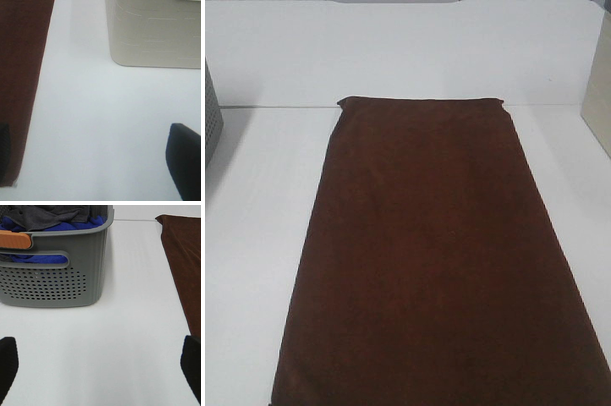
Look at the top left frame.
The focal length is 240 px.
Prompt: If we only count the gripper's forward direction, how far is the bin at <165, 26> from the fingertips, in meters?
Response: Around 0.293 m to go.

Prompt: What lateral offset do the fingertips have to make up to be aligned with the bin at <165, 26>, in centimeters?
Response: 13.1 cm to the right, more or less.

